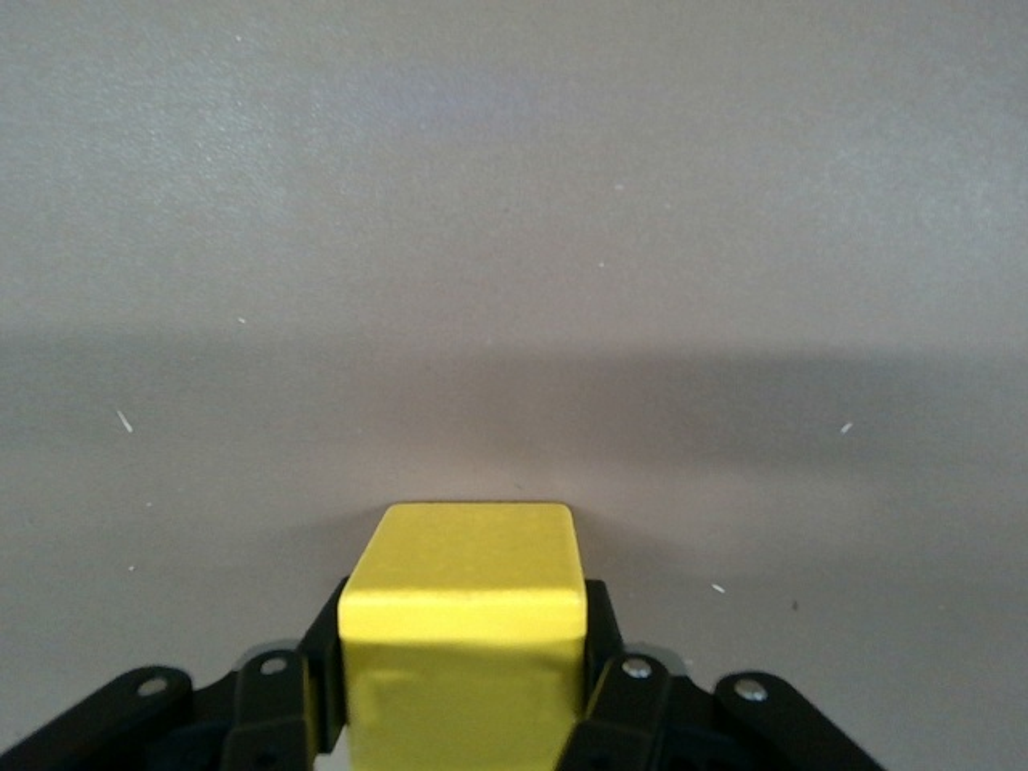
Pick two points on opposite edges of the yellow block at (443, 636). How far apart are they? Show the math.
Real span ~ 4.8 cm
Opposite edges: (341, 636), (583, 636)
Span in the image = 583 - 341 = 242 px
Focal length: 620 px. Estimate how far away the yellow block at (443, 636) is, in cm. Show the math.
Distance from the camera = focal length * real span / span in the image = 620 * 4.8 / 242 = 12.3 cm
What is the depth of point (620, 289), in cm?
15.8
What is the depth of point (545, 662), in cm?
12.4
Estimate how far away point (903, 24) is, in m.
0.146
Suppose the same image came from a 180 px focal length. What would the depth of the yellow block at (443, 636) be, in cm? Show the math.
Distance from the camera = focal length * real span / span in the image = 180 * 4.8 / 242 = 3.6 cm
